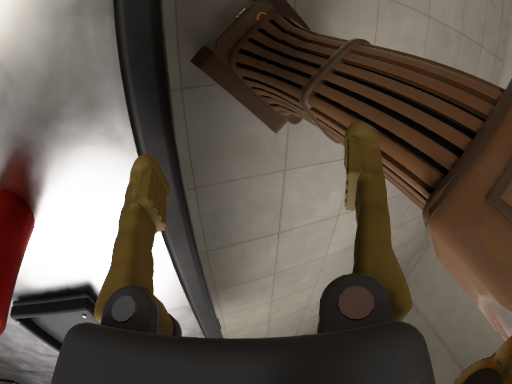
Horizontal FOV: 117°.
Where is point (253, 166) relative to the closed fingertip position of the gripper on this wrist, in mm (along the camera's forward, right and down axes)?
(1281, -11, -126)

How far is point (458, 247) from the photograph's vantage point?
214 mm

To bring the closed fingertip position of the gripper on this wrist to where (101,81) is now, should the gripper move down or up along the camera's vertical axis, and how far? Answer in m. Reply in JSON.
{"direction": "up", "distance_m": 0.052}

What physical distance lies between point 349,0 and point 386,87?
1.04 m

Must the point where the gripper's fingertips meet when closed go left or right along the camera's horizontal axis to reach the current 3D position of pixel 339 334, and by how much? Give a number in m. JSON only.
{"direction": "right", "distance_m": 0.019}

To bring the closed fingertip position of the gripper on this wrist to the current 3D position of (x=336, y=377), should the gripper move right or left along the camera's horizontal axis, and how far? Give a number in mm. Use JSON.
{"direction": "right", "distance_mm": 17}

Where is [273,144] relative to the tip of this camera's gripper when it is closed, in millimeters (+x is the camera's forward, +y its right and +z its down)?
(1241, 101, -245)

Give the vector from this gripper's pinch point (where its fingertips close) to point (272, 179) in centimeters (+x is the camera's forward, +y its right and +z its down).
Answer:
(138.7, 10.4, -5.7)

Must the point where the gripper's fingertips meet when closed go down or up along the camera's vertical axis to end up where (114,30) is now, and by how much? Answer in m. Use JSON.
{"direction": "up", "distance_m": 0.080}

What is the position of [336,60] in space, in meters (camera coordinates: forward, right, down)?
(0.524, 0.193, -0.315)

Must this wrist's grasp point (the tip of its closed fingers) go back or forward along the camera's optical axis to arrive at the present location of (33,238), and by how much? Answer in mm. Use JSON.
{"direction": "forward", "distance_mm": 32}

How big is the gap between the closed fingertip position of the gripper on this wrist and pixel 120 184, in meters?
0.11

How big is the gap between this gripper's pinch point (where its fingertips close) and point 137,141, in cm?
8.0

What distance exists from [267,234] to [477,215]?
163.8 cm

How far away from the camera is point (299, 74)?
2.116 feet

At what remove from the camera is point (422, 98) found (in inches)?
13.00

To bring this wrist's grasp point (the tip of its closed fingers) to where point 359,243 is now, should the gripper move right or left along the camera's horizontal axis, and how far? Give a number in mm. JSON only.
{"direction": "right", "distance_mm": 35}

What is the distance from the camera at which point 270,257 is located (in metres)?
2.00

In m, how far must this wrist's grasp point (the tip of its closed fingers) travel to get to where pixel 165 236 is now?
0.12

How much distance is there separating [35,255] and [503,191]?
503 mm
